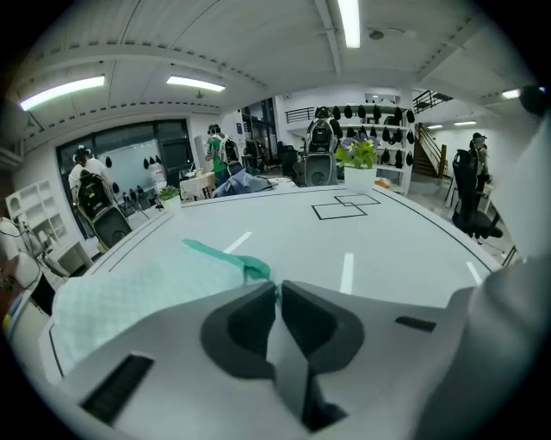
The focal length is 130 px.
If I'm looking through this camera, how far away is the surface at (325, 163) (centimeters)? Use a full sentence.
The estimated depth of the surface at (325, 163) from the camera is 140.9 cm.
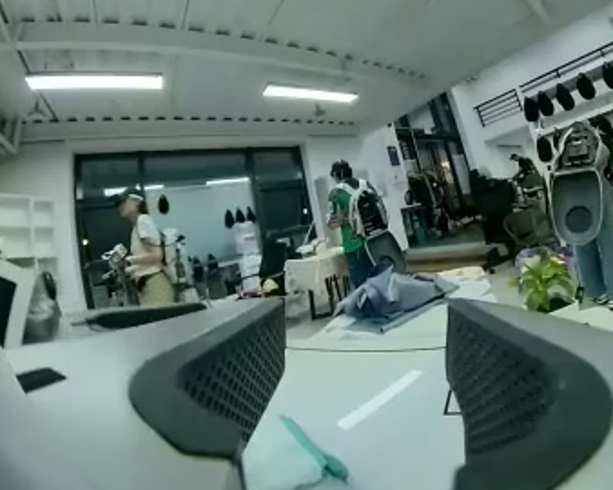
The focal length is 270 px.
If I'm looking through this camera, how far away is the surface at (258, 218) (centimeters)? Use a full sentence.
The estimated depth of the surface at (258, 218) from the camera is 439.8 cm.
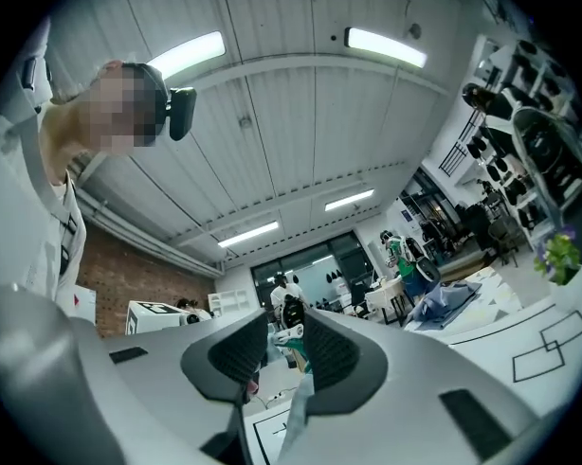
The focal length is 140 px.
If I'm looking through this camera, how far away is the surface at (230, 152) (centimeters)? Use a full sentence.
The estimated depth of the surface at (230, 152) from the camera is 158.0 cm.
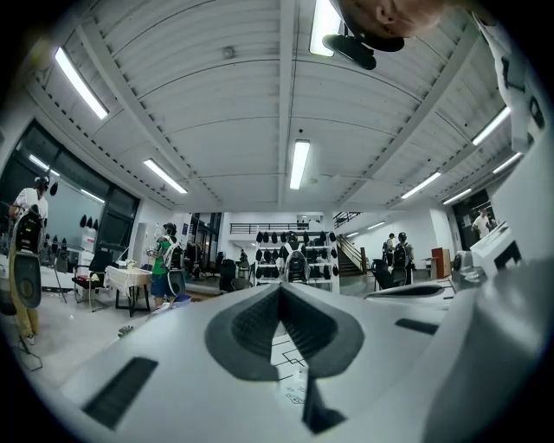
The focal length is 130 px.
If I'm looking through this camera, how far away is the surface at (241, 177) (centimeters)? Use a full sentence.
The estimated depth of the surface at (241, 177) from the camera is 274.9 cm.
